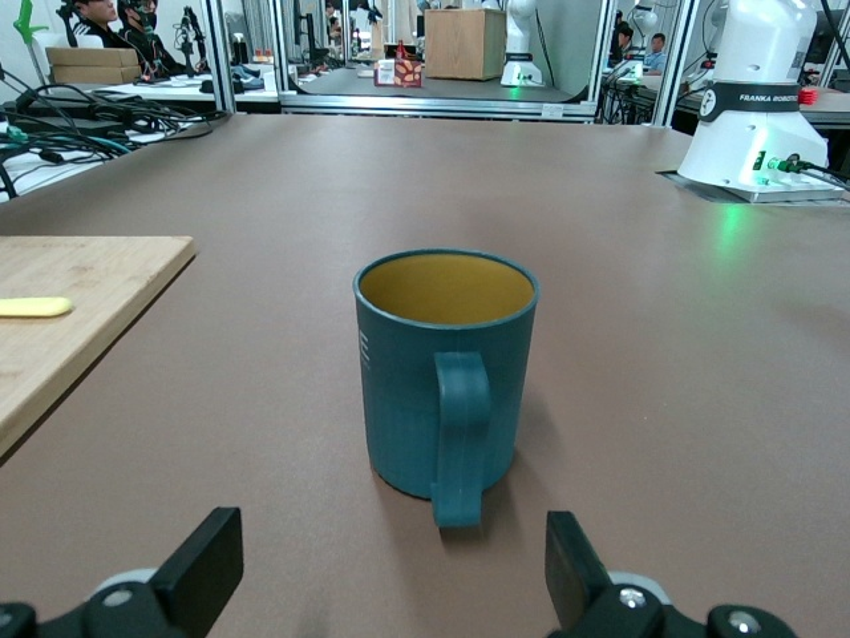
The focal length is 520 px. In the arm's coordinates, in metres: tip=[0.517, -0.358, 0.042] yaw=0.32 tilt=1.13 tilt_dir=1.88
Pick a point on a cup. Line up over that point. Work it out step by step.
Cup: pixel (444, 313)
Spot straight below the gripper: (400, 612)
Offset right in the image ≈ 0.018 m
Offset up in the image ≈ 0.121 m
Image right, in the arm's axes = (cos(yaw), sin(yaw)) = (cos(0.32), sin(0.32)) = (0.949, 0.315)
Image up, in the arm's axes = (-sin(yaw), cos(yaw)) = (-0.315, 0.949)
Move = offset right · image right + offset up · image up = 0.018 · (0.949, 0.315) + 0.121 · (-0.315, 0.949) = (-0.021, 0.120) m
New position = tip + move = (0.517, -0.358) + (-0.021, 0.120) = (0.496, -0.238) m
Length of the move = √((-0.021)² + 0.120²) = 0.122 m
Lined up before moving (within 0.02 m)? 0.122 ≥ 0.02, so no
